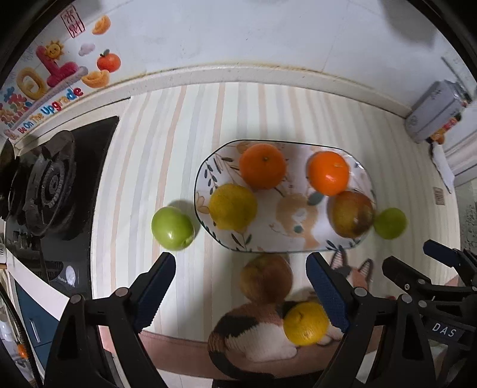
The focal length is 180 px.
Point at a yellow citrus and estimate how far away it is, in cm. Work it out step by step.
Position in the image: (232, 205)
Endpoints: (208, 205), (256, 208)
Size in pixels = √((256 - 208)² + (208 - 205)²) = 48 px
Physical size ≈ 5.6 cm
Depth = focal length · physical size / size in pixels = 180 · 5.6 / 48 = 21.0 cm
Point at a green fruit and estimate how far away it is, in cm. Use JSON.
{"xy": [173, 229], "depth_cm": 20.9}
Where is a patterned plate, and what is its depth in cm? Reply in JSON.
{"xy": [290, 221], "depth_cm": 25.2}
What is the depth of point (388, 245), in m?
0.249
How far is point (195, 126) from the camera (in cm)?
29.9
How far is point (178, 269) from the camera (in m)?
0.244
